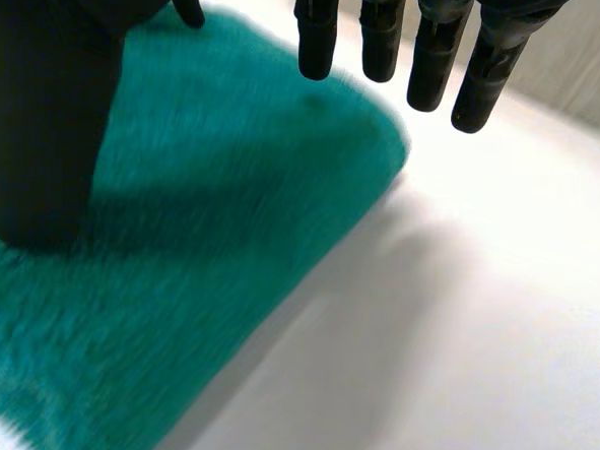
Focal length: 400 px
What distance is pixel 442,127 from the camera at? 0.36 m
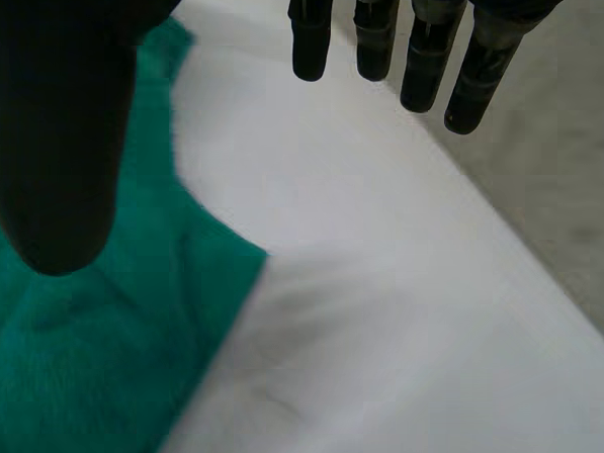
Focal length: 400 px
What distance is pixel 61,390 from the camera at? 0.19 m
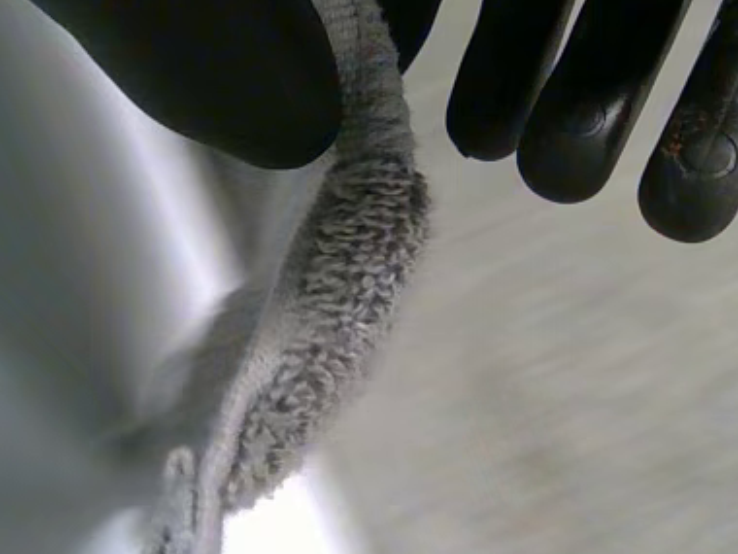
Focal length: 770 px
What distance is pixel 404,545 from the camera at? 0.59 m
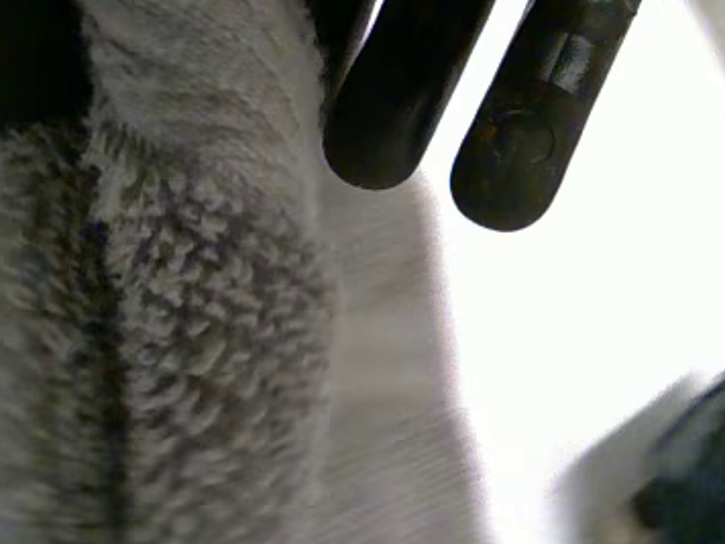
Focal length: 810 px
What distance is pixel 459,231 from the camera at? 0.33 m
